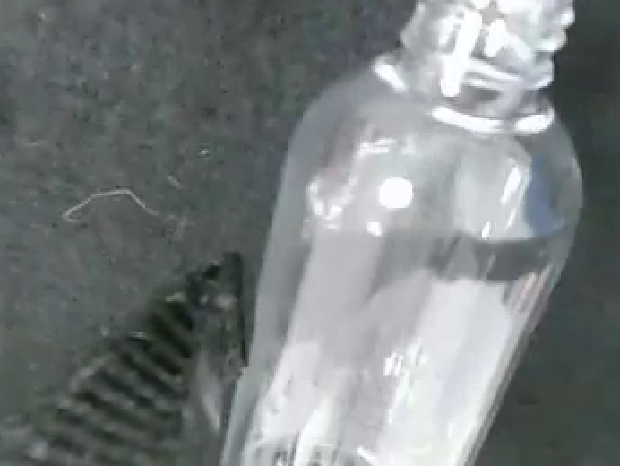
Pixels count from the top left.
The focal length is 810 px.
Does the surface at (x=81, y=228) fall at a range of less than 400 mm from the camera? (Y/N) Y
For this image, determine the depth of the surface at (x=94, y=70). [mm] 136 mm
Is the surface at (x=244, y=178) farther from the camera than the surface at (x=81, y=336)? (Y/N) N
